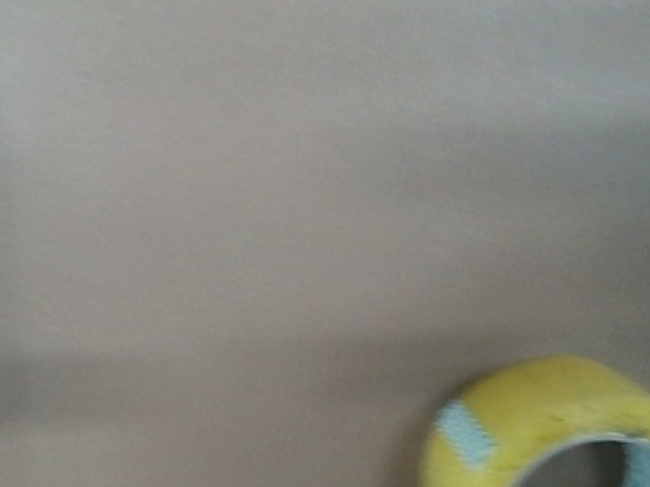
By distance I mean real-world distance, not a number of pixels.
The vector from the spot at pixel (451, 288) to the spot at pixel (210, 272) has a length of 10.2 cm.
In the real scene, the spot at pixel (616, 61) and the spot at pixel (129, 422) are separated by 24.9 cm, point to point.
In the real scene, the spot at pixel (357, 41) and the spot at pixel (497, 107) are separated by 6.2 cm, point to point.
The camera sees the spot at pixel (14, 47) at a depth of 28.8 cm.
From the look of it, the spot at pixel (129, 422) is 31.9 cm from the camera.
